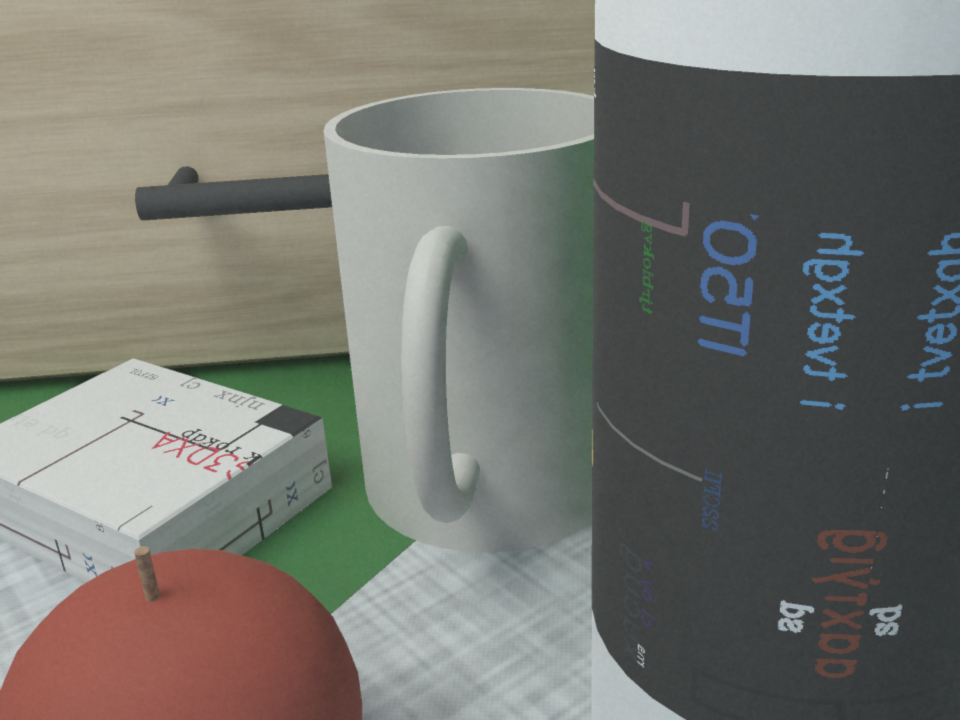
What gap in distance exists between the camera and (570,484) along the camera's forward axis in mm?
277

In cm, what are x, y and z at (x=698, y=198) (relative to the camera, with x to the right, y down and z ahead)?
(2.9, -2.2, 13.1)

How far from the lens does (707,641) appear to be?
16.0cm

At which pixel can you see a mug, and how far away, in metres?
(493, 315), 0.247 metres

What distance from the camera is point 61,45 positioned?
32.8cm

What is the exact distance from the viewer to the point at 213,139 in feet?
1.133

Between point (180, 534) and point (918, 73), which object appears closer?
point (918, 73)

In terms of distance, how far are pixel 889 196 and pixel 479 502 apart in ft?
0.560

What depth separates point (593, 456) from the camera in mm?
180

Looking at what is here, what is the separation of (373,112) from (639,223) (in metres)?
0.164

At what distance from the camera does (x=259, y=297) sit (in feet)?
1.223

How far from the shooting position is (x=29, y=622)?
0.262 m

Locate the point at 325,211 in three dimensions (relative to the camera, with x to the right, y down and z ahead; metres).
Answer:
(-0.057, -0.055, 0.360)

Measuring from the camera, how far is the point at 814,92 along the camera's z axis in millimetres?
117

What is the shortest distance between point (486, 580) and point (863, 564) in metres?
0.139

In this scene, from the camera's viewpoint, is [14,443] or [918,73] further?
[14,443]

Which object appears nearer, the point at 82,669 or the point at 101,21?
the point at 82,669
